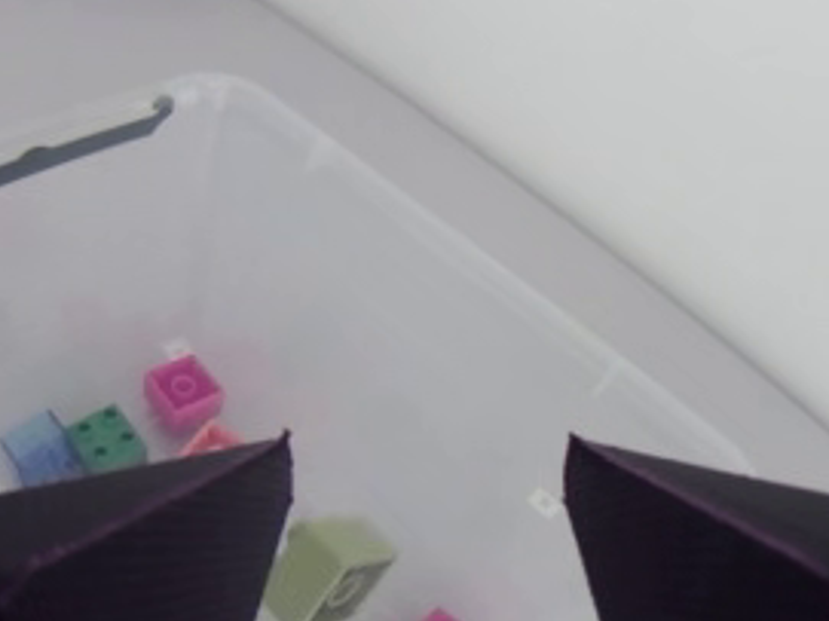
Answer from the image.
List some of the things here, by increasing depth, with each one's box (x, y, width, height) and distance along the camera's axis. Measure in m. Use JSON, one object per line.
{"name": "blue toy block", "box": [0, 410, 86, 76], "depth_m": 0.281}
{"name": "teal toy block", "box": [67, 404, 80, 70], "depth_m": 0.300}
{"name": "pink toy block", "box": [144, 355, 79, 79], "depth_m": 0.348}

